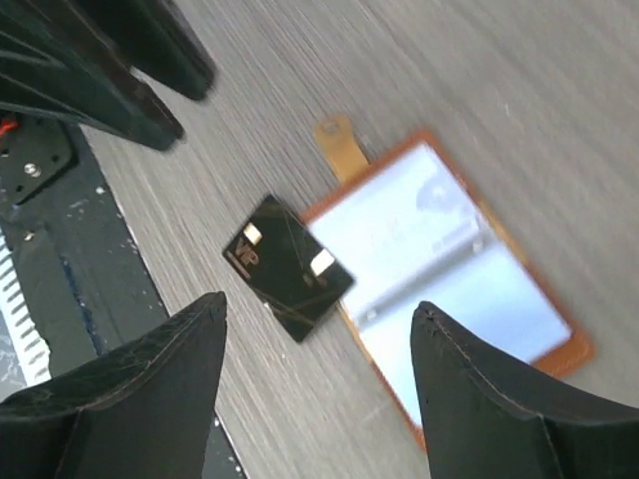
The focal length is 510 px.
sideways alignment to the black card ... 3 cm left
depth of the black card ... 32 cm
